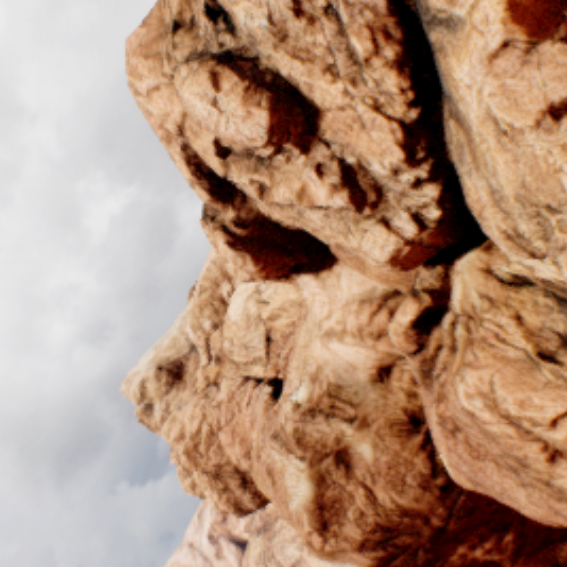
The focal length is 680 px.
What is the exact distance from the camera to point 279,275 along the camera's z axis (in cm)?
2705

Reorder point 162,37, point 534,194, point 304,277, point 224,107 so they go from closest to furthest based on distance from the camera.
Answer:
point 534,194
point 224,107
point 162,37
point 304,277

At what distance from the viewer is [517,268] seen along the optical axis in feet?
62.9

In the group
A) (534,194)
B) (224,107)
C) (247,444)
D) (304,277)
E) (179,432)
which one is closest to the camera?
(534,194)

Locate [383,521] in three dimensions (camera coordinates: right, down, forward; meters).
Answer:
(3.91, 9.84, 29.59)

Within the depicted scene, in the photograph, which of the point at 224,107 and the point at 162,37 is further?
the point at 162,37

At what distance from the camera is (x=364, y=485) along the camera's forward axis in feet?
96.1

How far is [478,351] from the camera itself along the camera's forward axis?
1947cm

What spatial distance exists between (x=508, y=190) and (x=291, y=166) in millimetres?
5725

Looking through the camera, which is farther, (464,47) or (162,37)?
(162,37)

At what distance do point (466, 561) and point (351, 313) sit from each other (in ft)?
44.9

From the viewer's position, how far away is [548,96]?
15.2m

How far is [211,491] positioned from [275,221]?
5477 cm

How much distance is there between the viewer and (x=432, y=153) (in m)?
18.2

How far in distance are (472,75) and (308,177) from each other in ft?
16.6

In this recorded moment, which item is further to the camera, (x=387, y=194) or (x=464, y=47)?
(x=387, y=194)

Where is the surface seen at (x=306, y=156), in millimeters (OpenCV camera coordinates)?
(530, -3521, 19066)

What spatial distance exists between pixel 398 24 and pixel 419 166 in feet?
11.6

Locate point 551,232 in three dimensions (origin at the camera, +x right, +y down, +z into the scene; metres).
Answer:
(5.30, -1.06, 15.17)

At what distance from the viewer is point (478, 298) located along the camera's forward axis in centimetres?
1991

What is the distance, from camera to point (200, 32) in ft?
67.1

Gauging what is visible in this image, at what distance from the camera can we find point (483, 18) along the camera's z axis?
1565cm

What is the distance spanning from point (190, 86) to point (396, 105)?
5.64m
